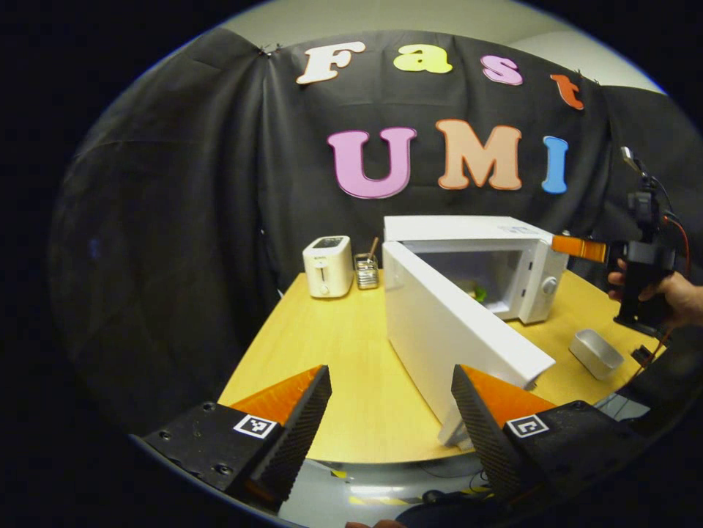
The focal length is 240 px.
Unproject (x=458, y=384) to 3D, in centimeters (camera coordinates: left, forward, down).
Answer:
(-6.3, 11.5, 8.5)

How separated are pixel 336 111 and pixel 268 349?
869 mm

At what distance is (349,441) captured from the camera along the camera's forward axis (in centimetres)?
24.8

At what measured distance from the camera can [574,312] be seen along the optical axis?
0.410 metres

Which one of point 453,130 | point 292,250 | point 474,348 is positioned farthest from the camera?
point 292,250

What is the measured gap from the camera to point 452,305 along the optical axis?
19.0cm

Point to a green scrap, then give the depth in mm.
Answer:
[478, 292], 498 mm

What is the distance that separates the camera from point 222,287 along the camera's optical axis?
27.53 inches

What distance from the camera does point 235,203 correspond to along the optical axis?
0.739 meters

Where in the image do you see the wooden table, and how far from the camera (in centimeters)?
(318, 345), 48.3 centimeters

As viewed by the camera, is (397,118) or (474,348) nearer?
(474,348)

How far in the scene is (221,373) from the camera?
63.7 centimetres

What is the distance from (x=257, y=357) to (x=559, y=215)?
1.170 metres

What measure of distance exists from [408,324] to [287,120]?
0.886m

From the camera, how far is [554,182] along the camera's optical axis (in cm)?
63.0

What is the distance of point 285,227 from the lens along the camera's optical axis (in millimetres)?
882

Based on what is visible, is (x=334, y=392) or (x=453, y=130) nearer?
(x=334, y=392)

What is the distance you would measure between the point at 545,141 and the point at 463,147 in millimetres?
398

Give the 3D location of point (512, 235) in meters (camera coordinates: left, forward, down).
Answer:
(-0.316, 0.384, -0.068)

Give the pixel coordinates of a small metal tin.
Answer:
(594, 353)

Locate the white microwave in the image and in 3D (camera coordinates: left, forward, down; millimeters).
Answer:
[480,234], at (-248, 403, -68)

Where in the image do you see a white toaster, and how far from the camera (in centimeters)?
(326, 265), 63.7 centimeters
